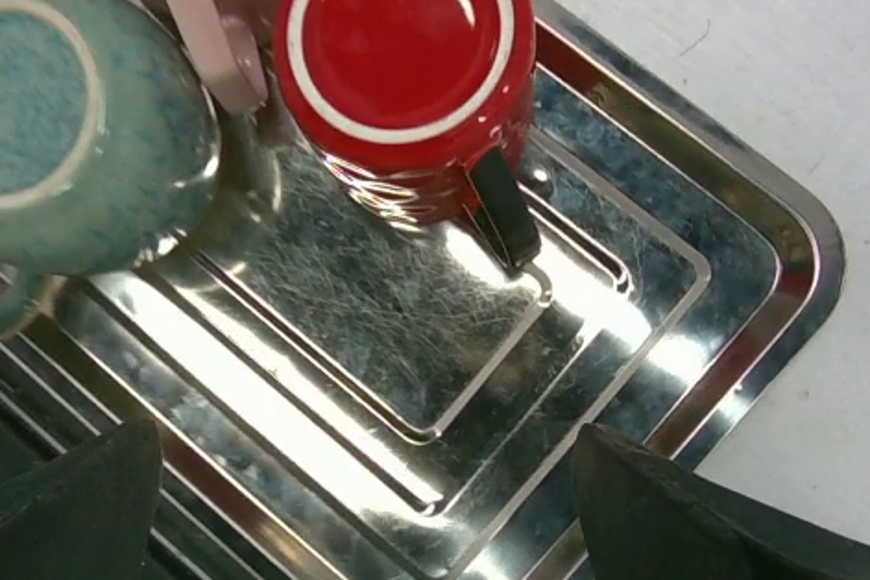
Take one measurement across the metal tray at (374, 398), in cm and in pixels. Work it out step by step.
Physical size ≈ 26.1 cm
Edges: (229, 545), (647, 76)
Apparent size = sqrt((647 - 229)^2 + (545 - 76)^2) = 628 px
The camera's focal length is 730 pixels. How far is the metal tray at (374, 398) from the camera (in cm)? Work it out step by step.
Depth = focal length * physical size / apparent size = 730 * 26.1 / 628 = 30.3 cm
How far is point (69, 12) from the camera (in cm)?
23.8
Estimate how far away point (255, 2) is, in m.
0.27
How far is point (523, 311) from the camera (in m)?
0.30
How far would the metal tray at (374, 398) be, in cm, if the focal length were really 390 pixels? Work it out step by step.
Depth = focal length * physical size / apparent size = 390 * 26.1 / 628 = 16.2 cm
